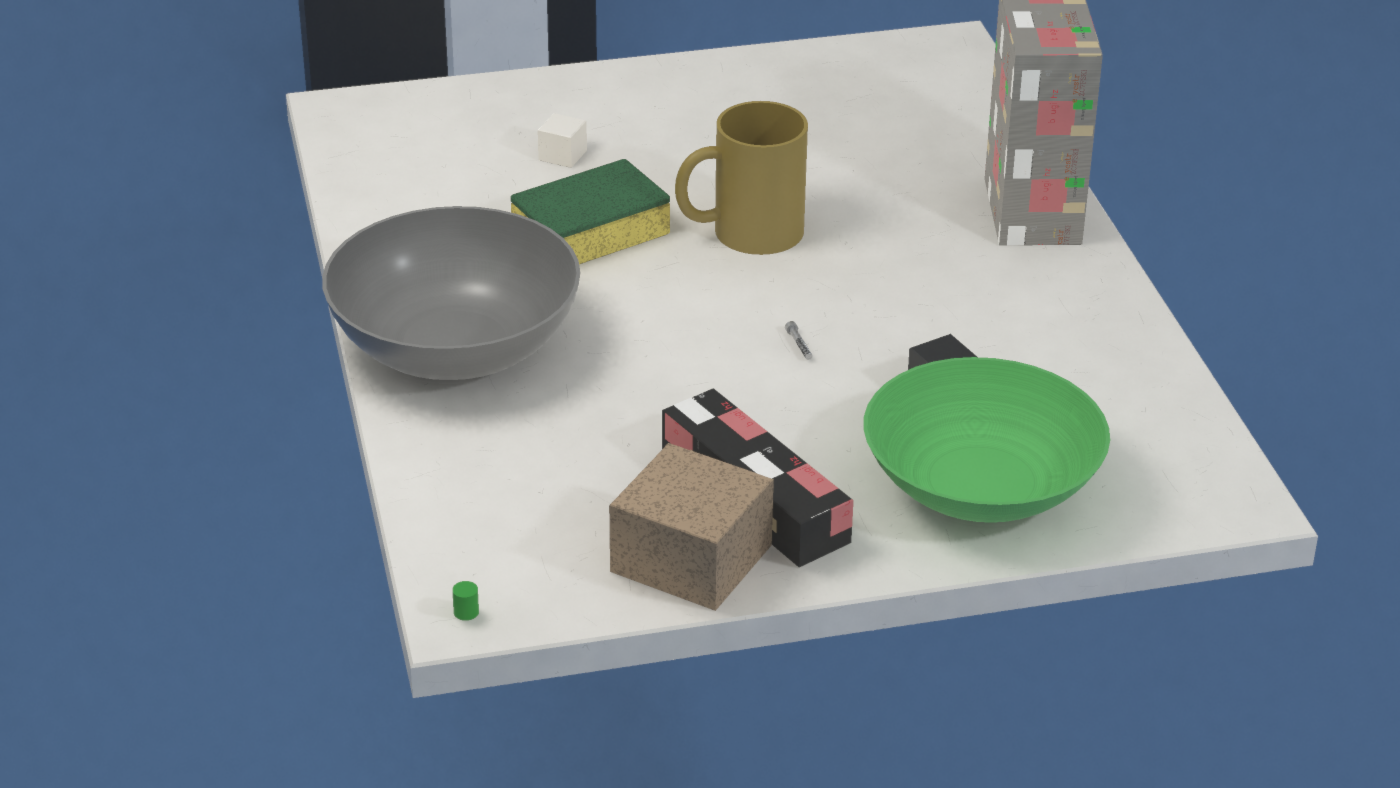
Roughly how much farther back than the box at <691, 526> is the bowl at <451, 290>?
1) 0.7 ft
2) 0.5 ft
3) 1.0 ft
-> 3)
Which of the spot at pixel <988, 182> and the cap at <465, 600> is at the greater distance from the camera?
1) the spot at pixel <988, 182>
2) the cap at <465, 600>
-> 1)
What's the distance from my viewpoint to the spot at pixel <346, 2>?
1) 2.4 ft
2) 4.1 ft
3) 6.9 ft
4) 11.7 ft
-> 4)
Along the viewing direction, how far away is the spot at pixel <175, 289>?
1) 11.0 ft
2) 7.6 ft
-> 1)
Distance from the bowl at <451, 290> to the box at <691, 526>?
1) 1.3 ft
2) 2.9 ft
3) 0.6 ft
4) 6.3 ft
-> 1)
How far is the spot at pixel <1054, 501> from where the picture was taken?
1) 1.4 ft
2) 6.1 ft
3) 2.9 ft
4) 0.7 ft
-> 2)
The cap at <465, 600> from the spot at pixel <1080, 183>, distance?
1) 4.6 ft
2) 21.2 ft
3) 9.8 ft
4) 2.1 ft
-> 4)
